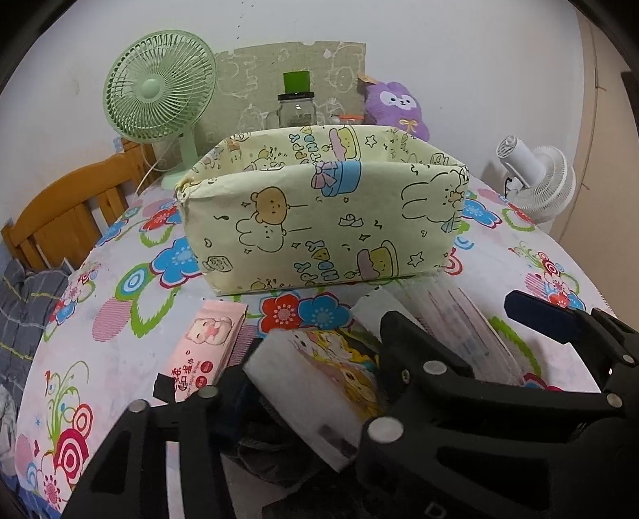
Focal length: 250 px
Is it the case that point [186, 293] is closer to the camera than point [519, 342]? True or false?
false
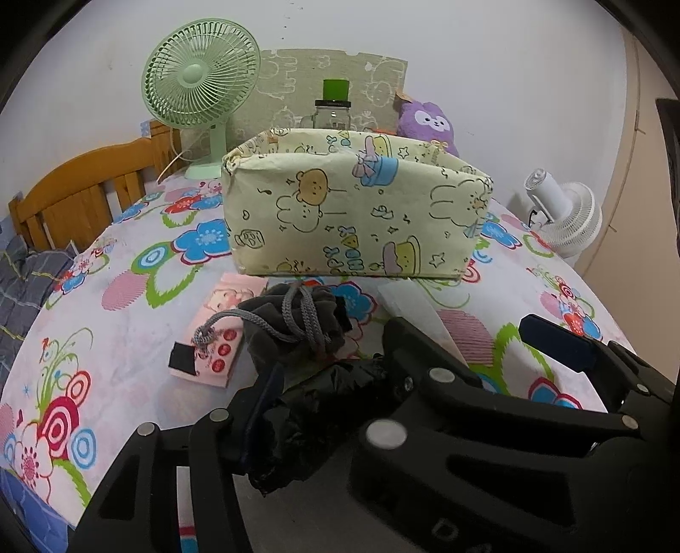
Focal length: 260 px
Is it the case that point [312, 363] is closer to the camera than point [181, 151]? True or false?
true
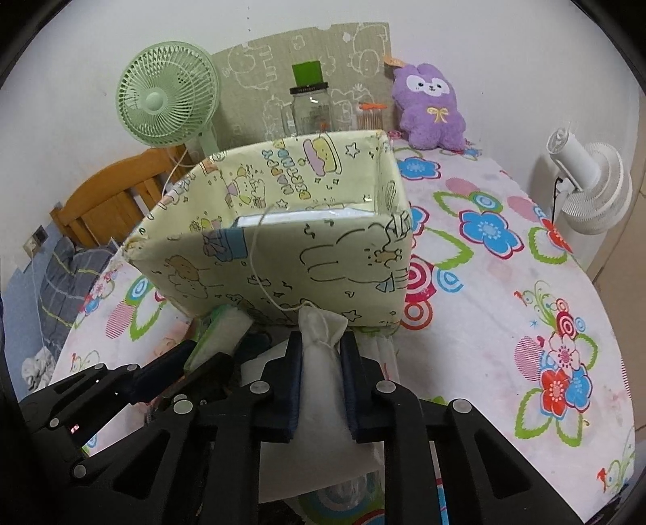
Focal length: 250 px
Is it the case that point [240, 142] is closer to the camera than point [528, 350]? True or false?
false
